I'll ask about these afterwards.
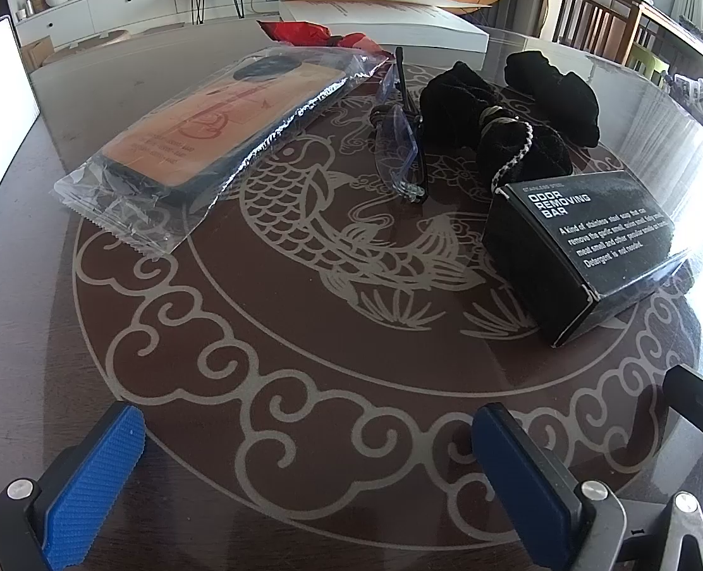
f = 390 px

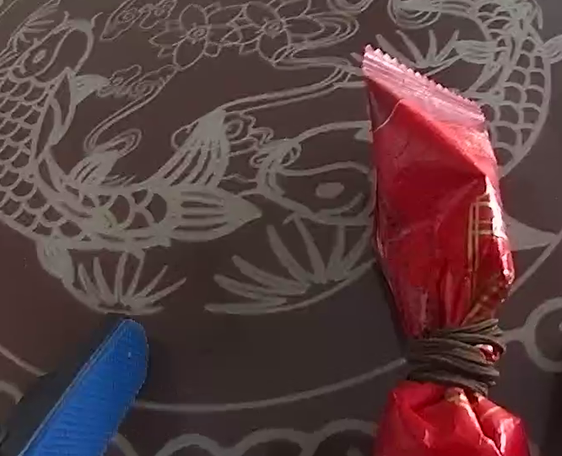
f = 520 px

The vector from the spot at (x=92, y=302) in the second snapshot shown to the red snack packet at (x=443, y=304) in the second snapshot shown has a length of 7.4 centimeters.
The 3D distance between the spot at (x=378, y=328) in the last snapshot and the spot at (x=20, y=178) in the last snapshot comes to 9.9 centimeters.
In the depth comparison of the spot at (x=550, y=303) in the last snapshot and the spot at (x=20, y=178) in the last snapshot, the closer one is the spot at (x=550, y=303) in the last snapshot.
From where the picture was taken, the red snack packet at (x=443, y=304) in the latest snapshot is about 7.9 centimeters away.
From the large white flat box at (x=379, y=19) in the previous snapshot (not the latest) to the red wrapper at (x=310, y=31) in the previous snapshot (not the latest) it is 7.4 centimeters.
